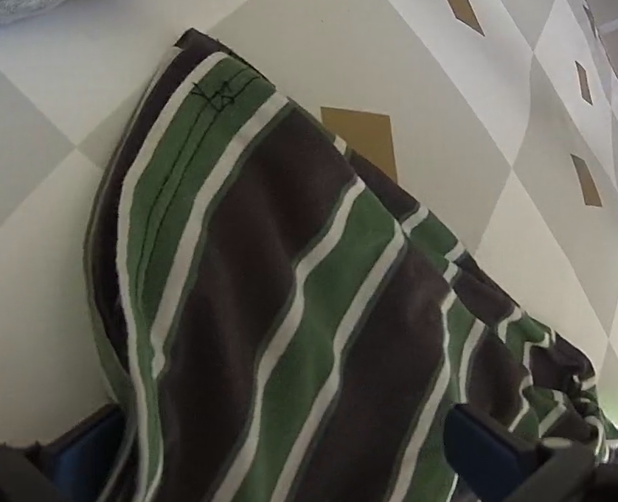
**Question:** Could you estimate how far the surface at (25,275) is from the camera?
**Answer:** 150mm.

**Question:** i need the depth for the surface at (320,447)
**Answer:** 193mm.

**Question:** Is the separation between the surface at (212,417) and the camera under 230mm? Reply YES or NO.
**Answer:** YES.

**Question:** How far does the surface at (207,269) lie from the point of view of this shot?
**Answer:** 175mm.

